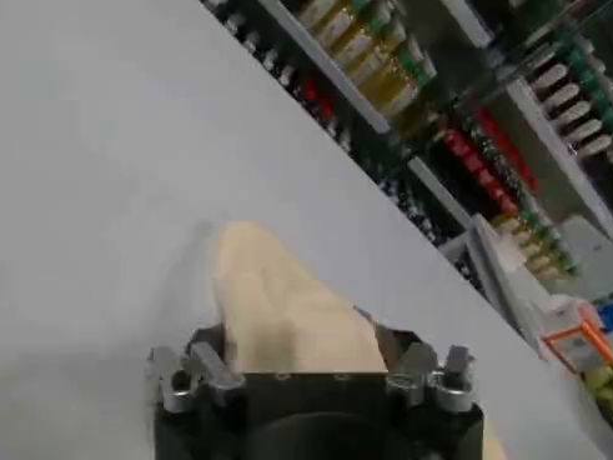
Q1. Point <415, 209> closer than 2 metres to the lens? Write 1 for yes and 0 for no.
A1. 1

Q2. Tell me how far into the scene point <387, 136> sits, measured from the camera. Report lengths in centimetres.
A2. The depth is 131 centimetres.

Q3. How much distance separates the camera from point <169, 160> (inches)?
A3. It's about 11 inches away.

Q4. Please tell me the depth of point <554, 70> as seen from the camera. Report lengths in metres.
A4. Roughly 1.25 metres from the viewpoint.

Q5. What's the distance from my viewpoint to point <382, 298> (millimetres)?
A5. 408 millimetres.

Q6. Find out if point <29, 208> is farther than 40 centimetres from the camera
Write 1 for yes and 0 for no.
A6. 0

